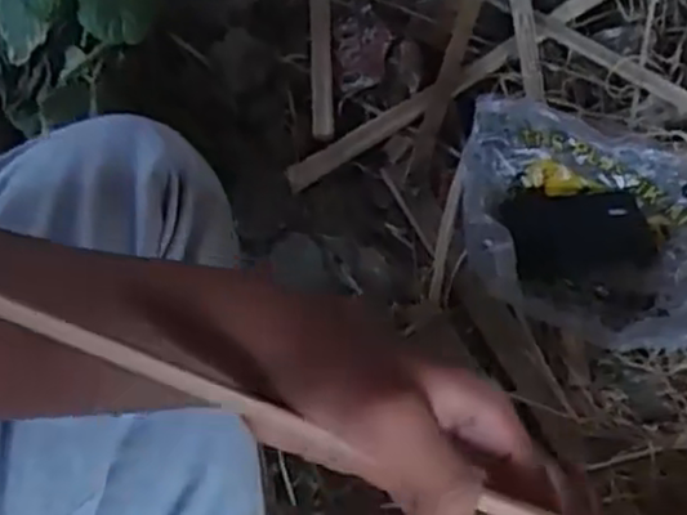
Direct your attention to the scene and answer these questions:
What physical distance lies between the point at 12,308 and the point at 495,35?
83.3 cm

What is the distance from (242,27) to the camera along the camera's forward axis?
1.002m

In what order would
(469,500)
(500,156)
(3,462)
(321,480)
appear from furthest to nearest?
1. (500,156)
2. (321,480)
3. (3,462)
4. (469,500)

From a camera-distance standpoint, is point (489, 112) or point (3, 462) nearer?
point (3, 462)

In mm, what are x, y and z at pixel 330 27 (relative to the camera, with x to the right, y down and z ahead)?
(-14, -258, 1011)

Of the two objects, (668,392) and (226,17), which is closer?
(668,392)

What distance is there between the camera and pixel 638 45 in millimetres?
1030

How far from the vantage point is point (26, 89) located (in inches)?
31.27

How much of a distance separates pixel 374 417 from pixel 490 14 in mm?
848

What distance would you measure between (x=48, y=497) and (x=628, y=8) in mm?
878

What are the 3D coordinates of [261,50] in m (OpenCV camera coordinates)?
(-0.091, -0.229, 0.999)

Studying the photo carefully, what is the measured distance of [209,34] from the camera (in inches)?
39.54

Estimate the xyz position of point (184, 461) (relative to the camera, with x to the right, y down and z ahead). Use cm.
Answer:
(-9.6, 12.3, 54.6)

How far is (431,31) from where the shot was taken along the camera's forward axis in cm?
104.8

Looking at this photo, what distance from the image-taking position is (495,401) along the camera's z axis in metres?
0.333

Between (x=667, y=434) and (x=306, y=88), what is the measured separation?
0.504 meters

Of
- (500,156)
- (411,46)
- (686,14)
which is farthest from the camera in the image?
(686,14)

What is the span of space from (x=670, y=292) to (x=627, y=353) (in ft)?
0.279

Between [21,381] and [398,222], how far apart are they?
55.1cm

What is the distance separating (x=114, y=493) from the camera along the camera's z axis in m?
0.532

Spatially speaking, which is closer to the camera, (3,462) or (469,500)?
(469,500)

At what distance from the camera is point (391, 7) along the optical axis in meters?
1.045

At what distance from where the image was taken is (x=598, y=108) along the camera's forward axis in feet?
3.294
